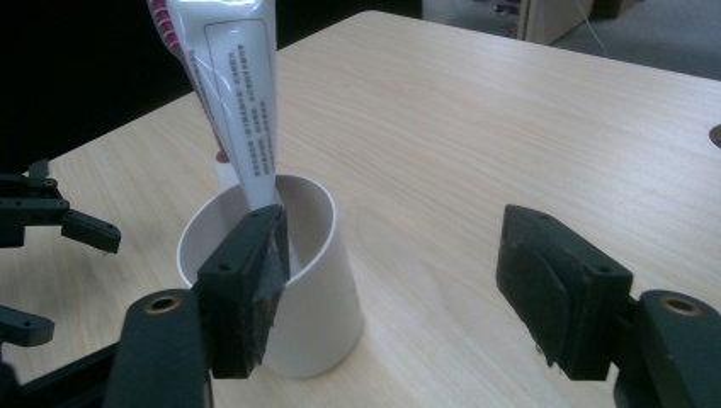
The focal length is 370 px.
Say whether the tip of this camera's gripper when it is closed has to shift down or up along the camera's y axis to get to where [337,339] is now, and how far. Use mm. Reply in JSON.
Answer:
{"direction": "down", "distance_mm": 68}

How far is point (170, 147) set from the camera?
0.422 meters

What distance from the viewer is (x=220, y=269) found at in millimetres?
69

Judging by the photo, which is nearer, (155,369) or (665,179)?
(155,369)

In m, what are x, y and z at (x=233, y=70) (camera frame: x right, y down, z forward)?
(-0.053, -0.056, 0.154)

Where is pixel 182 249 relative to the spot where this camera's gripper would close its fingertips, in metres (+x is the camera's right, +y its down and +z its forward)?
(-0.091, 0.015, 0.059)

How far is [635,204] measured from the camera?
267 mm

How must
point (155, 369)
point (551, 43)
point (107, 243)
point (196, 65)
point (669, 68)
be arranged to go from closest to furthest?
point (155, 369), point (196, 65), point (107, 243), point (669, 68), point (551, 43)

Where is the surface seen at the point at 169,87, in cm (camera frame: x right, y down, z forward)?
(-30.6, -18.7, 59.0)

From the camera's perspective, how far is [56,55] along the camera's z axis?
49.6cm

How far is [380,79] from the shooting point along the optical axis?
0.458 m

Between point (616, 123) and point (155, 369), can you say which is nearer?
point (155, 369)

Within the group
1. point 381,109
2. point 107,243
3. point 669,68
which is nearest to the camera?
point 107,243

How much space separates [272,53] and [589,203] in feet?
0.808

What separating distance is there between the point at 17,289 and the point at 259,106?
0.302 metres

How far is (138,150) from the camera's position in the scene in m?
0.430

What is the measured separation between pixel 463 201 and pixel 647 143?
6.56 inches

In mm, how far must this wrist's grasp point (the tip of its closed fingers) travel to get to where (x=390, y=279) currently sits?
150

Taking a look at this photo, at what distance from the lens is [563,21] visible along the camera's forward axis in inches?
70.00

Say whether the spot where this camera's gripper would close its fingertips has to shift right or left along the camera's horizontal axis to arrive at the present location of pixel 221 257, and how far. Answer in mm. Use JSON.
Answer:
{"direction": "left", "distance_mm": 36}

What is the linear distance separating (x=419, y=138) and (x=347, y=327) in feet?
0.701

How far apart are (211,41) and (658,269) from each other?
28.1 centimetres

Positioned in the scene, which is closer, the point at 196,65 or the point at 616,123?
the point at 196,65

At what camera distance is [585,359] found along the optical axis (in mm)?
70

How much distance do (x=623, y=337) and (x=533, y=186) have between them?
248 millimetres

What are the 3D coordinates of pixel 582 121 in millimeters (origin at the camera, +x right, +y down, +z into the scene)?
(206, -76, 341)

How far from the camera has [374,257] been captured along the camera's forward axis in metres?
0.270
